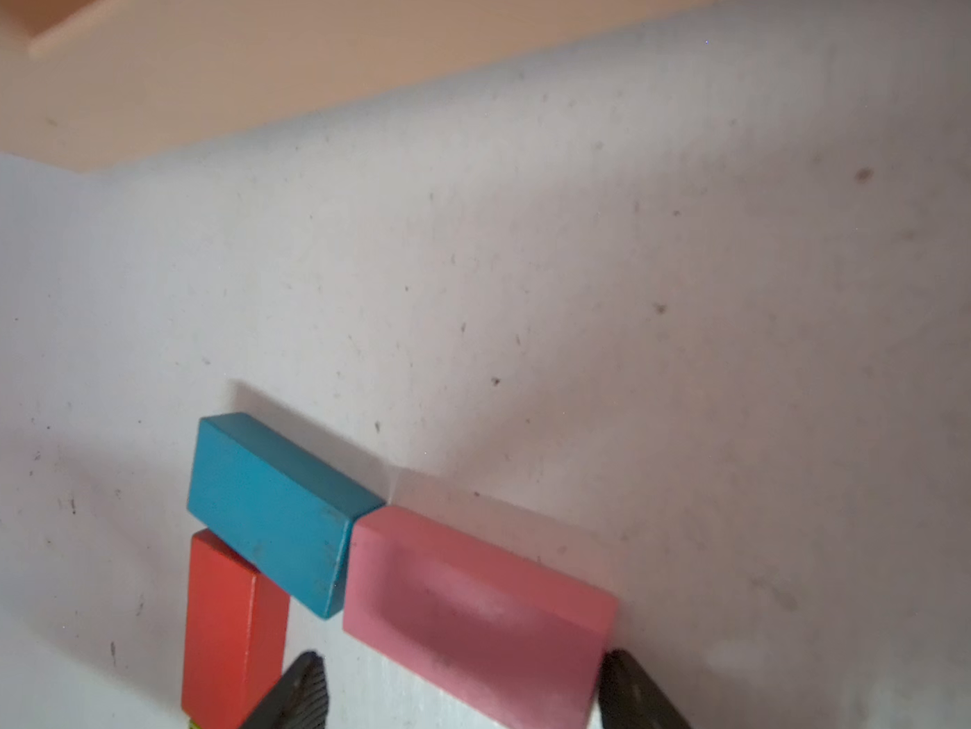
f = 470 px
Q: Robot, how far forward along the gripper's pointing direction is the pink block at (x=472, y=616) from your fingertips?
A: 0.9 cm
